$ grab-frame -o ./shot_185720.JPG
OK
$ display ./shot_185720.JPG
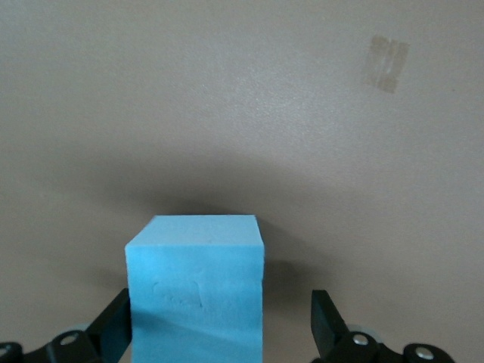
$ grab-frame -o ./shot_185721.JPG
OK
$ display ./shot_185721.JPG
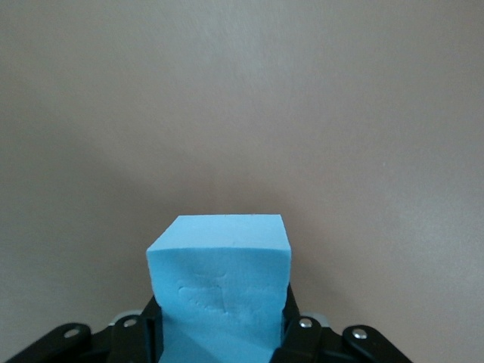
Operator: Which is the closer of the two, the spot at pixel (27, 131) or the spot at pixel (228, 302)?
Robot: Pretty sure it's the spot at pixel (228, 302).
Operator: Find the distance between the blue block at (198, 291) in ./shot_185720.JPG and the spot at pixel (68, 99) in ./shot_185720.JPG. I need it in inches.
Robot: That's roughly 5.4 in.
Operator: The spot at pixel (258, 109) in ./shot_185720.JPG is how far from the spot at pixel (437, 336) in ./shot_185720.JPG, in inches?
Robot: 7.6 in
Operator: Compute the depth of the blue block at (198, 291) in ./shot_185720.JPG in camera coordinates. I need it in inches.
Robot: Approximately 5.0 in.
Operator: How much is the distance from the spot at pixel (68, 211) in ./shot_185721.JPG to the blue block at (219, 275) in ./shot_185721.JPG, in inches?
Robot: Best guess: 7.1 in.
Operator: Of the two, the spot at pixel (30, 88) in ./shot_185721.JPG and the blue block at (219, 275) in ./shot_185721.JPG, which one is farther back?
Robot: The farther one is the spot at pixel (30, 88) in ./shot_185721.JPG.
